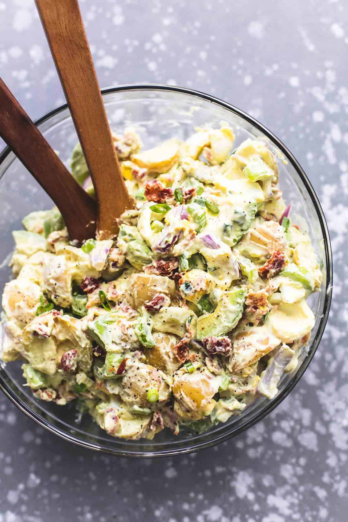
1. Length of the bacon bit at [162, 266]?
Roughly 0.024 m.
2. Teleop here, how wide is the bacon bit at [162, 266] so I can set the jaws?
Approximately 0.011 m.
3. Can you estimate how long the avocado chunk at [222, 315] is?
About 0.045 m.
